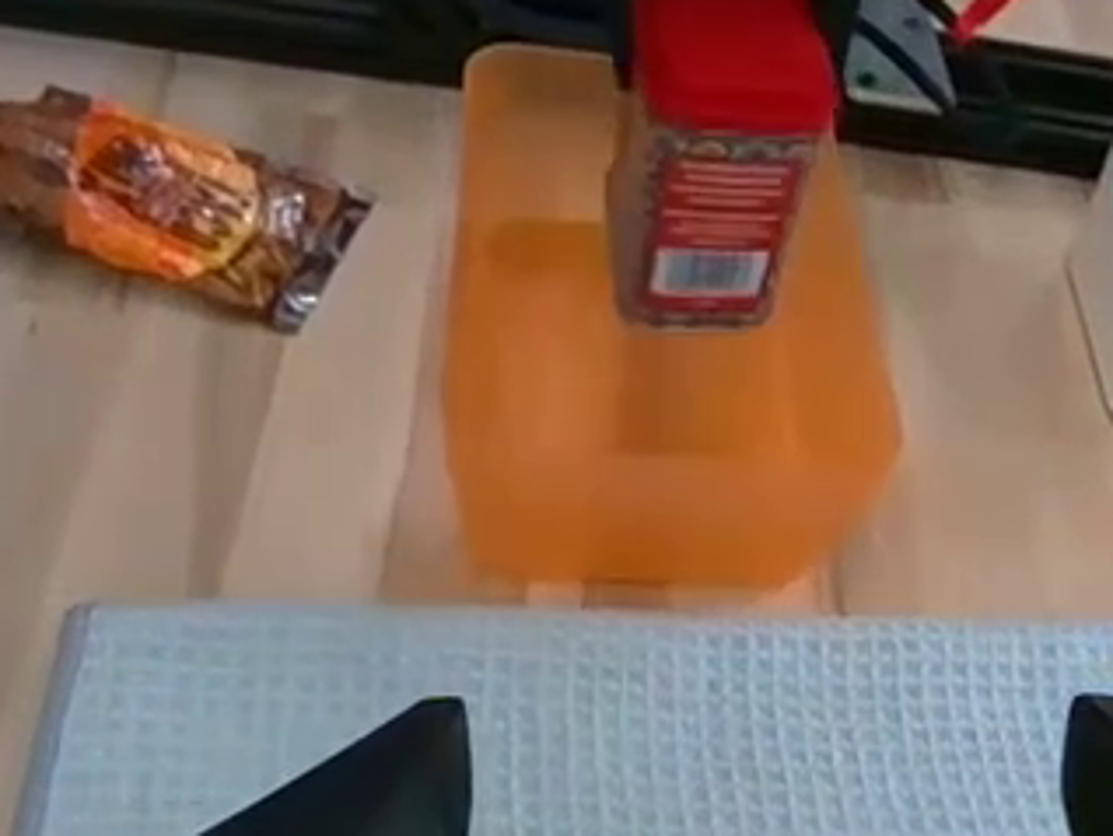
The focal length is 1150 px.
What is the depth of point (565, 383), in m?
0.397
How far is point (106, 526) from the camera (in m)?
0.334
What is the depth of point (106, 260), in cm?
38.7
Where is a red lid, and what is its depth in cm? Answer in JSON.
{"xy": [729, 43], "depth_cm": 27.0}
